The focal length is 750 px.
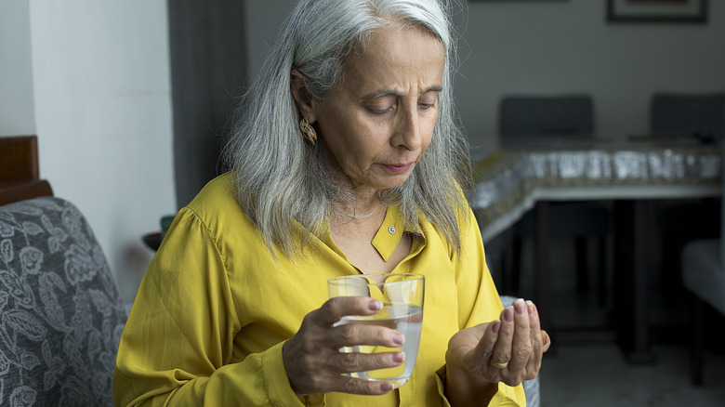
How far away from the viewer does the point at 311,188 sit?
1.19 meters

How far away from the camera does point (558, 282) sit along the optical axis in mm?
5012

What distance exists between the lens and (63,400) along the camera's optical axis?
47.1 inches

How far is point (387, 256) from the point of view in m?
1.19

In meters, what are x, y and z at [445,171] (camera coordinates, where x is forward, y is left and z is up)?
(1.33, -0.15, 0.06)

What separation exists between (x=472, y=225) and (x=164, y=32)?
1903 mm

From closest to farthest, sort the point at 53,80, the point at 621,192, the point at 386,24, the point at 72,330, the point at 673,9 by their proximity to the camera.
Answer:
the point at 386,24, the point at 72,330, the point at 53,80, the point at 621,192, the point at 673,9

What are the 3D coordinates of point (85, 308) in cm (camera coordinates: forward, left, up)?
(137, 51, -19)

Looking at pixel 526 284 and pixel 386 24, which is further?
pixel 526 284

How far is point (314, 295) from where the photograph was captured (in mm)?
1113

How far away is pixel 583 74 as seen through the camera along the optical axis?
5.03 metres

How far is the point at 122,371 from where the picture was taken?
1.07 metres

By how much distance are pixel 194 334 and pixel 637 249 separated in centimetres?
268

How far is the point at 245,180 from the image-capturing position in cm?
115

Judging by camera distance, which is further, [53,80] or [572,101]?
[572,101]

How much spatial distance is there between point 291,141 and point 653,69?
440 centimetres

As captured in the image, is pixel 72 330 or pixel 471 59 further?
pixel 471 59

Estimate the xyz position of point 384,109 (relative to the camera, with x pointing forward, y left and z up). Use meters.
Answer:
(1.07, -0.03, 0.14)

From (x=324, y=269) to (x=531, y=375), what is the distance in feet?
1.12

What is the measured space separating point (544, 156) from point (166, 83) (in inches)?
62.9

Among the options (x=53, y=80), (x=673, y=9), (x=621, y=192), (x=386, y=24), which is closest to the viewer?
(x=386, y=24)

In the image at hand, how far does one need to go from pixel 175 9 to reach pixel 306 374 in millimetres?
2701

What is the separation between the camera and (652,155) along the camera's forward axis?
318 centimetres
